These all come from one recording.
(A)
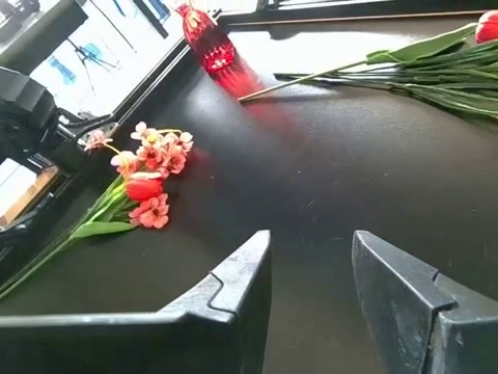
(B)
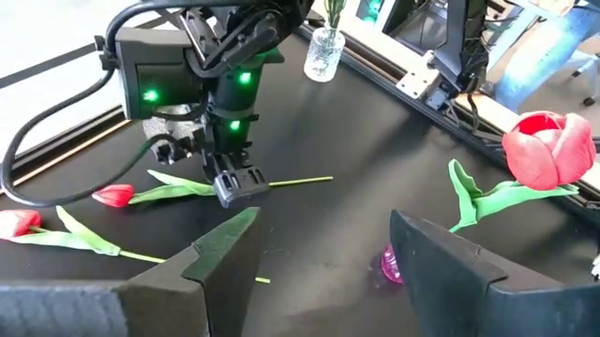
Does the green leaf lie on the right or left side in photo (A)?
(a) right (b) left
a
